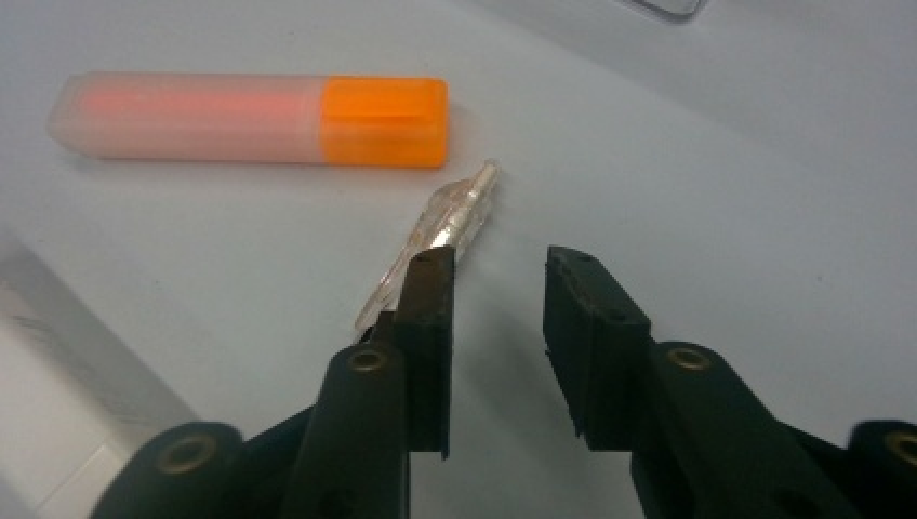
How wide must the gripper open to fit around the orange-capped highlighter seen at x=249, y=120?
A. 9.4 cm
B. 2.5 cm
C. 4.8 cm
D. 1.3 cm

B

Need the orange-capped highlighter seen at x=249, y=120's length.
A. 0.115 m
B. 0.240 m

A

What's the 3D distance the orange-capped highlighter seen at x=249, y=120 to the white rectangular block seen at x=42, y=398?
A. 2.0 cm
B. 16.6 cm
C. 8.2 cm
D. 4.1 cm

C

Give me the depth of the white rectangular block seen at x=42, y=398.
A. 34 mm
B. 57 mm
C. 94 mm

C

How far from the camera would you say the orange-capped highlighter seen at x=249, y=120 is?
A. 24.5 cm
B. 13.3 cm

B

